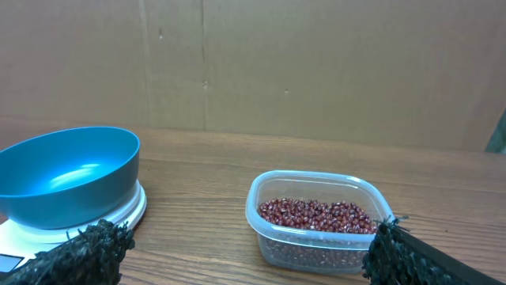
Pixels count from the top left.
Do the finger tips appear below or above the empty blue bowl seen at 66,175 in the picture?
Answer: Below
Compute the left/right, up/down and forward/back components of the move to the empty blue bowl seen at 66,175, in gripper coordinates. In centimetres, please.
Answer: Left by 27.0 centimeters, down by 12.8 centimeters, forward by 24.3 centimeters
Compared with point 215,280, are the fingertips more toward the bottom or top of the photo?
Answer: Top
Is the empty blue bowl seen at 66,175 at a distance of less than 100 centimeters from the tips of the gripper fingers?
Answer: Yes
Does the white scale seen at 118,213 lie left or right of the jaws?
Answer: Left
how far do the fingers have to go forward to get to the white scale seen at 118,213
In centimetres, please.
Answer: 17.3 centimeters
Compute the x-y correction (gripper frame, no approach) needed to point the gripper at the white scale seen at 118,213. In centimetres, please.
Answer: Left by 16.1 centimeters, down by 13.7 centimeters
